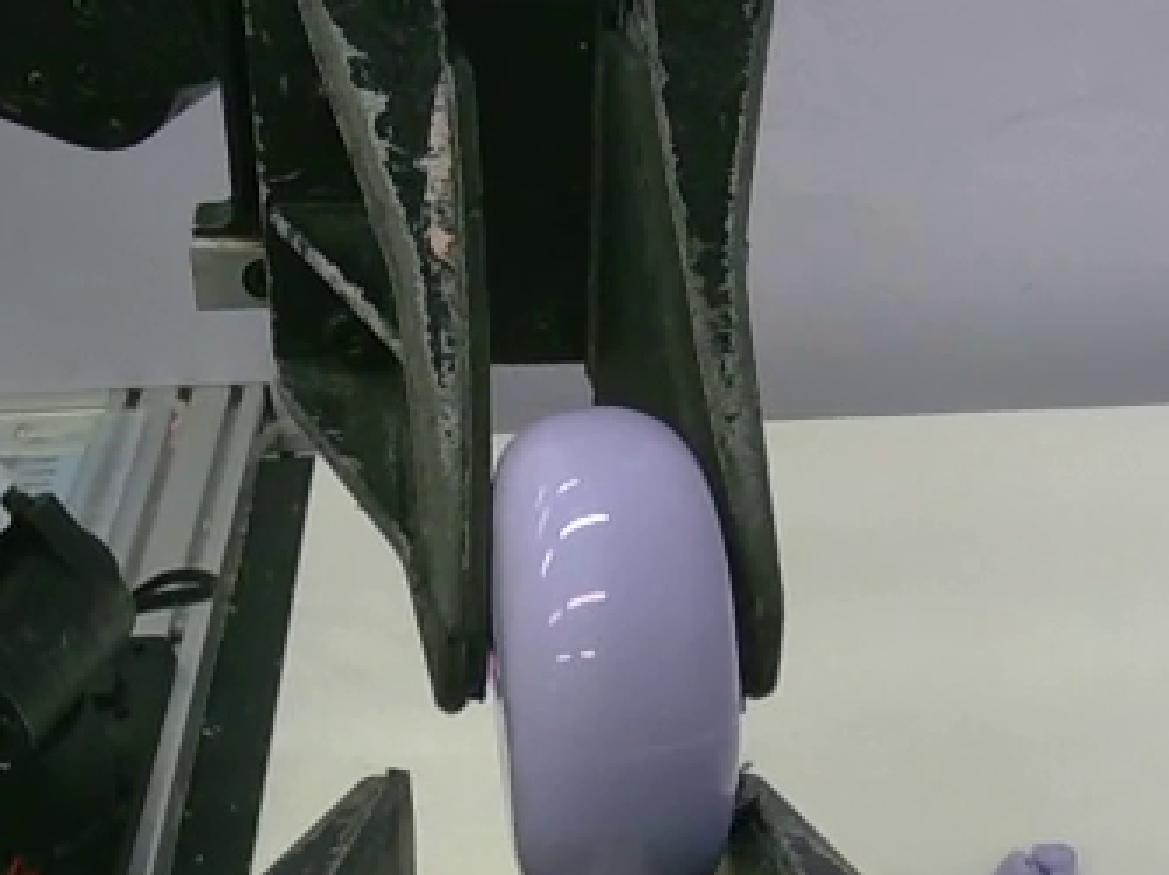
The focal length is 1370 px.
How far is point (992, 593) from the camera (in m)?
0.65
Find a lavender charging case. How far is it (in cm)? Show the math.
Pixel: (617, 614)
Opposite edges: (494, 675), (738, 655)
Size in the image = sqrt((738 - 494)^2 + (675 - 655)^2) = 245 px
Real size: about 2.1 cm
Depth = focal length * real size / size in the image = 1370 * 2.1 / 245 = 11.7 cm
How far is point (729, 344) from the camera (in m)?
0.14
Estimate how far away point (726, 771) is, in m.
0.12
